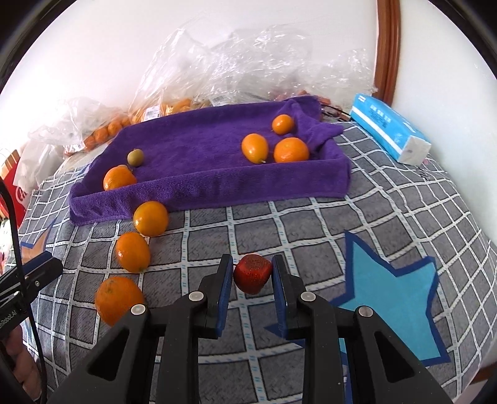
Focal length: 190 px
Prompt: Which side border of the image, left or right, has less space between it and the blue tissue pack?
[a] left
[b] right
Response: b

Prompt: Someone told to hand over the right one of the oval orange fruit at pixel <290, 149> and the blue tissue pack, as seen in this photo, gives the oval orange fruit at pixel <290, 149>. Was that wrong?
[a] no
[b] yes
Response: b

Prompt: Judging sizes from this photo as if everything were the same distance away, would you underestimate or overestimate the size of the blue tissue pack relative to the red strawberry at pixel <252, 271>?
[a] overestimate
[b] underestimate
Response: b

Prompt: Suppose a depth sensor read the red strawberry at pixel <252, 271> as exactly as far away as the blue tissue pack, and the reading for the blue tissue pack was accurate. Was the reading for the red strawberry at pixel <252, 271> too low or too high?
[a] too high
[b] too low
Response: a

